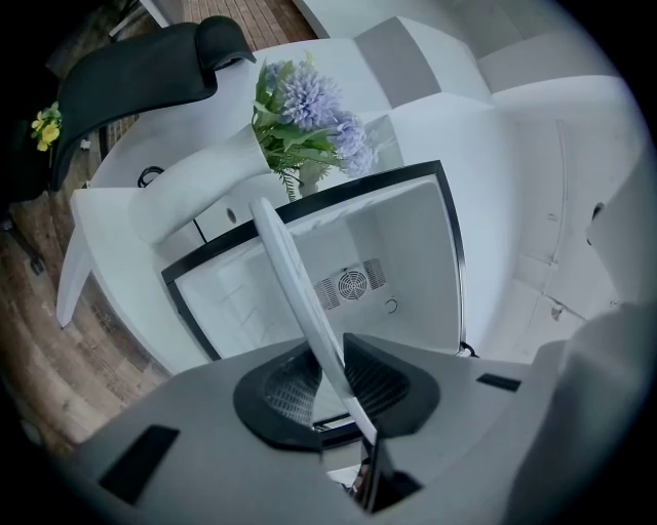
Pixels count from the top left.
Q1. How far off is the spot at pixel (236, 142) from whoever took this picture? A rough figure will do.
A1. 0.15 metres

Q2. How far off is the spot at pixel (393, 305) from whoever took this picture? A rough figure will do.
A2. 0.43 metres

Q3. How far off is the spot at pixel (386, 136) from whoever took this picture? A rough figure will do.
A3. 0.50 metres

